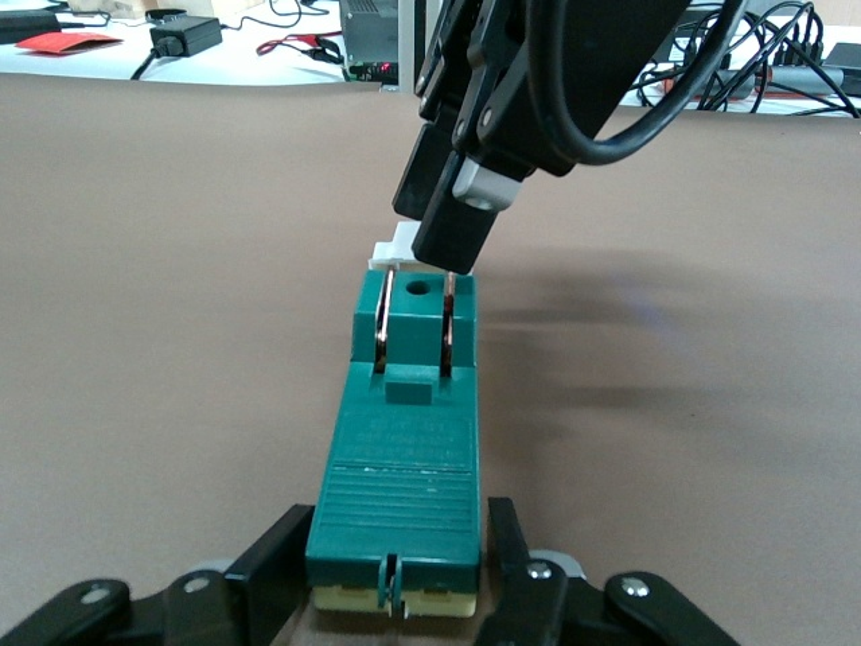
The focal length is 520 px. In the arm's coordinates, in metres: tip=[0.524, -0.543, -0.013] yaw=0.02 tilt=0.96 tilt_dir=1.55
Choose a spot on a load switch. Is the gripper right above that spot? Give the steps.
Load switch: at (405, 431)
Spot straight below the gripper: (401, 526)
Error right in the image ≈ 0.000 m
Error up in the image ≈ 0.009 m
Image right, in the arm's axes = (cos(yaw), sin(yaw)) = (cos(0.02), sin(0.02)) = (1.000, 0.020)
Image up, in the arm's axes = (-sin(yaw), cos(yaw)) = (-0.020, 1.000)
Move = error right * image right + error up * image up = 0.000 * (1.000, 0.020) + 0.009 * (-0.020, 1.000) = (0.000, 0.009) m
New position = tip + move = (0.524, -0.543) + (0.000, 0.009) = (0.524, -0.534) m
Distance to move = sqrt(0.000^2 + 0.009^2) = 0.009 m
Lined up (within 0.02 m)? 0.009 < 0.02, so yes
